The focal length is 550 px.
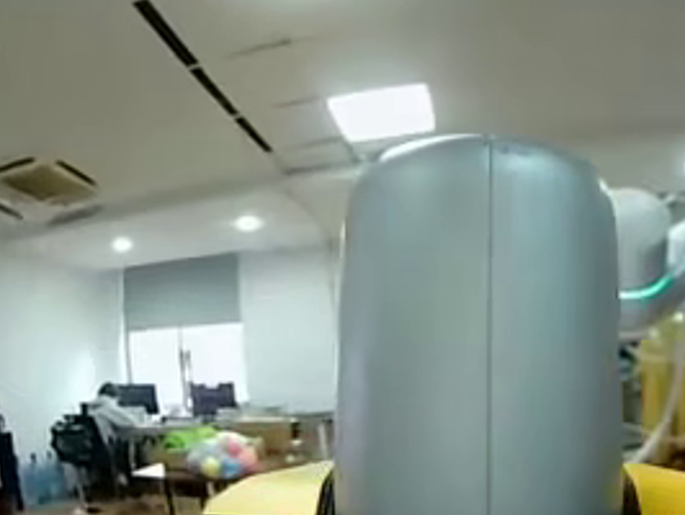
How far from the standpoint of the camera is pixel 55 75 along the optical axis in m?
2.515

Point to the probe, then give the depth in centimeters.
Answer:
[477, 475], 7.1 centimeters

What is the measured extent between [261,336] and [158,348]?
1130 millimetres

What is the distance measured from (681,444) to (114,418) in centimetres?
460.6

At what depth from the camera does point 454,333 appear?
7.5cm

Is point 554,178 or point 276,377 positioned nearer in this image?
point 554,178

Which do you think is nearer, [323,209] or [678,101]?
[678,101]

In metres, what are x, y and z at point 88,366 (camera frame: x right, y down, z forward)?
(-2.637, 1.088, 5.061)

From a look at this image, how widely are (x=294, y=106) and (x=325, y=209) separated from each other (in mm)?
1721

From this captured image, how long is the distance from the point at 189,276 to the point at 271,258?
2.948 feet

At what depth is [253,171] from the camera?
13.123 feet

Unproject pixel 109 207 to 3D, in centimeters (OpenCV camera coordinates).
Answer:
(-201.6, -39.3, 435.0)

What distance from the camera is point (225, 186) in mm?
4223

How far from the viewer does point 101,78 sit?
262.5 centimetres

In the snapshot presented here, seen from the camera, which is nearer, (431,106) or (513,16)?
(513,16)

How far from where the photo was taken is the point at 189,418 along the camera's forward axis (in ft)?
15.800

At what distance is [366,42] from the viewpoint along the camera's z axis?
2.594 m

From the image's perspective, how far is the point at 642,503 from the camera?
7.3 centimetres
